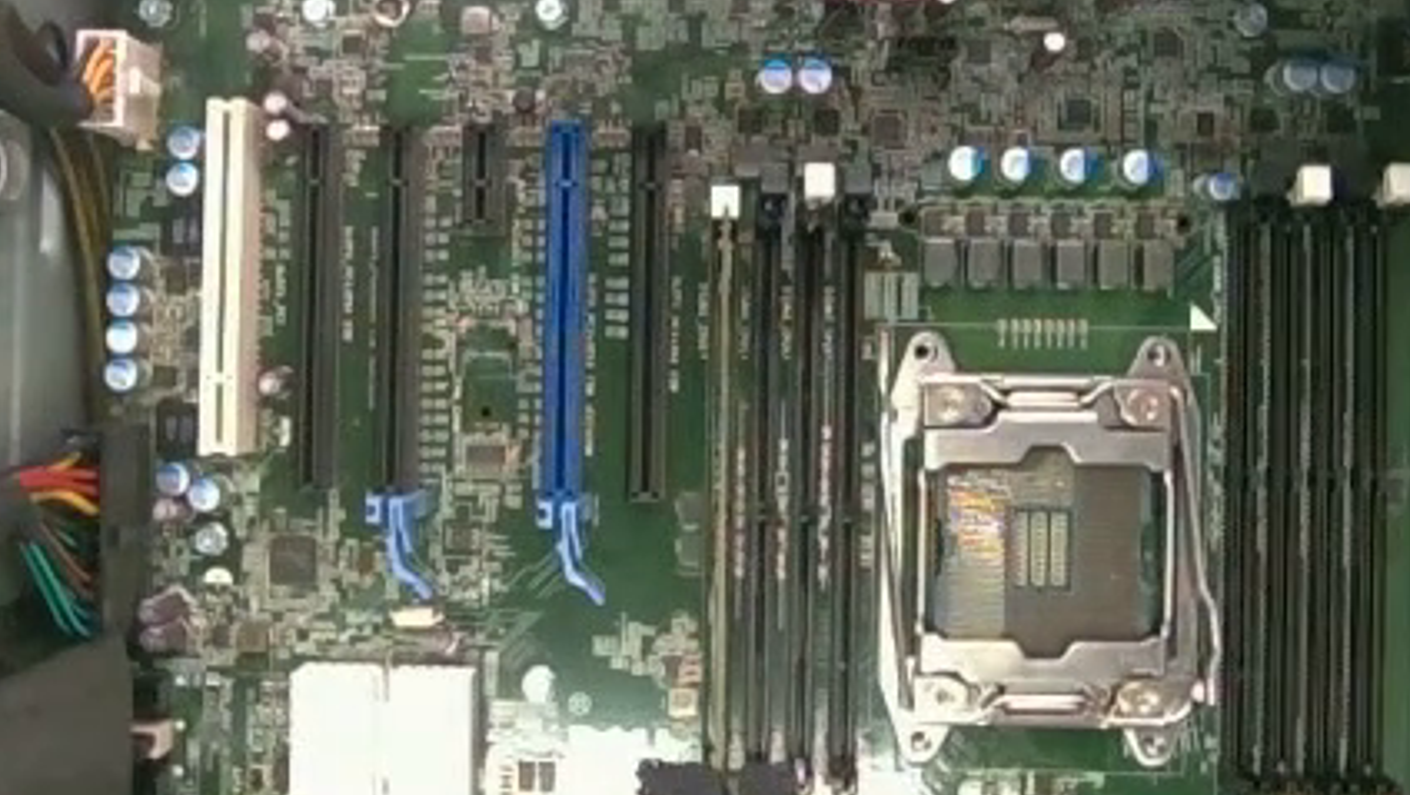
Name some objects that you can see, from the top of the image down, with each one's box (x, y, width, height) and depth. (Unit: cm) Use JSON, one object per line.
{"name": "white expansion slot", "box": [196, 100, 70, 356], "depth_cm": 31.1}
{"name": "blue expansion slot", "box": [535, 123, 70, 479], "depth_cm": 30.8}
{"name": "black memory slot", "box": [289, 123, 57, 366], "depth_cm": 31.8}
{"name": "black memory slot", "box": [459, 123, 50, 107], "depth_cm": 31.5}
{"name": "black memory slot", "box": [625, 126, 47, 376], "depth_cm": 31.7}
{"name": "black memory slot", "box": [372, 126, 54, 370], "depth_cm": 32.1}
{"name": "black memory slot", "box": [738, 193, 50, 565], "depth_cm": 31.8}
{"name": "black memory slot", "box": [1220, 206, 47, 579], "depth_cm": 31.3}
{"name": "black memory slot", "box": [781, 213, 47, 545], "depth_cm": 31.6}

